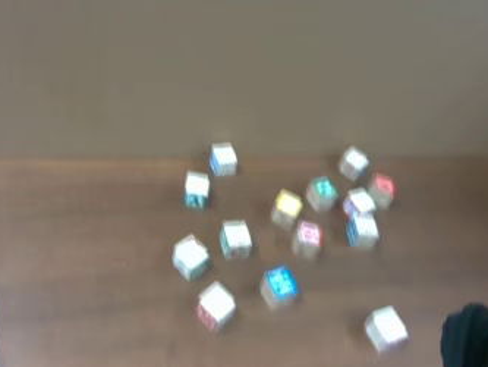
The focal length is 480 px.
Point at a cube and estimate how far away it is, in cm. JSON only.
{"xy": [217, 303], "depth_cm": 52.3}
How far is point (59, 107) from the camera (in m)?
0.61
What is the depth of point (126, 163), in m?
0.68
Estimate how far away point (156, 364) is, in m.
0.49
